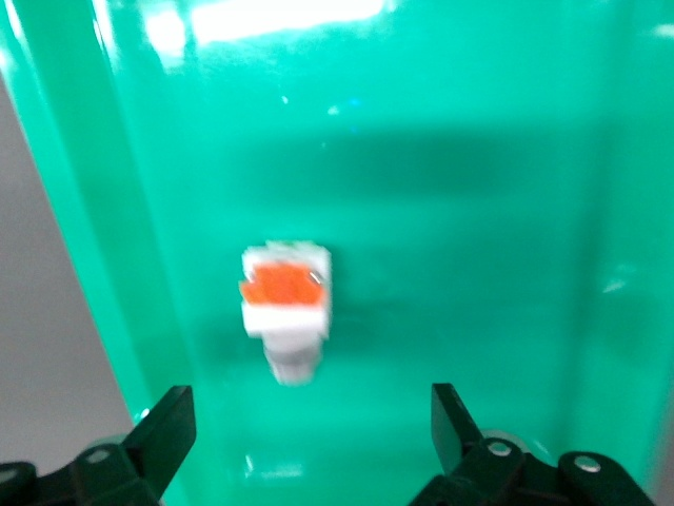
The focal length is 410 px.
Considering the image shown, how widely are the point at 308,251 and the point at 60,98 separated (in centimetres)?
11.6

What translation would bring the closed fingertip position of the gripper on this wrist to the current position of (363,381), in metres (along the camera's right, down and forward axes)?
(0.024, 0.007, 0.065)

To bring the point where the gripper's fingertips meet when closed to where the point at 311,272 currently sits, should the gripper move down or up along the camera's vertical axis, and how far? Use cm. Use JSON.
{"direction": "up", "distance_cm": 5.6}

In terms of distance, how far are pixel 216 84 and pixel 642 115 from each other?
176 mm

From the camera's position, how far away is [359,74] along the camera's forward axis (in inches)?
6.65

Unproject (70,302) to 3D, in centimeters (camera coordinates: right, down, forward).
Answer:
(-14.7, 2.4, 22.0)

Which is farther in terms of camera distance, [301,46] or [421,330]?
[421,330]

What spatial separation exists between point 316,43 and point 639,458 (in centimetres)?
25.1

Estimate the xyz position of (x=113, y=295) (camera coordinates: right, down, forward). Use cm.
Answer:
(-10.2, 1.7, 18.3)

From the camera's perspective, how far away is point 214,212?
0.642 ft

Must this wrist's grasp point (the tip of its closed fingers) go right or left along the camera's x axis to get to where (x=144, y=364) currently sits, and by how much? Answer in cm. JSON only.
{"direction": "left", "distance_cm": 8.6}

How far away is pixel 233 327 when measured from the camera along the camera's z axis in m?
0.220

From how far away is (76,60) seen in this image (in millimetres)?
161

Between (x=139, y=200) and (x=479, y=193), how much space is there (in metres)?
0.158

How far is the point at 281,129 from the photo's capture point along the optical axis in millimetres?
179

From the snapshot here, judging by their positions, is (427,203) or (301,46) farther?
(427,203)

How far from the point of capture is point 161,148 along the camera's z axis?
0.606 feet

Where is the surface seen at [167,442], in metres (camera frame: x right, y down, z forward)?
(-0.054, 0.058, 0.128)

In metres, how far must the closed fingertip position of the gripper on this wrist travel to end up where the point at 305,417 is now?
0.085

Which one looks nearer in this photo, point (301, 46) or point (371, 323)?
point (301, 46)

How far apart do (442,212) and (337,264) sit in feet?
0.185

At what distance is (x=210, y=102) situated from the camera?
6.94 inches

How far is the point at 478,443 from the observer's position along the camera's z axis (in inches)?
4.38

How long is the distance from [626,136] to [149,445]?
21.3cm

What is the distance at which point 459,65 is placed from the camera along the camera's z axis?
0.166 meters

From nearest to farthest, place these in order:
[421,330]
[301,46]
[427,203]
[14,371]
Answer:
1. [301,46]
2. [427,203]
3. [421,330]
4. [14,371]

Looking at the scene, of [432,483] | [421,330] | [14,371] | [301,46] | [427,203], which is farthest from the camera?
[14,371]
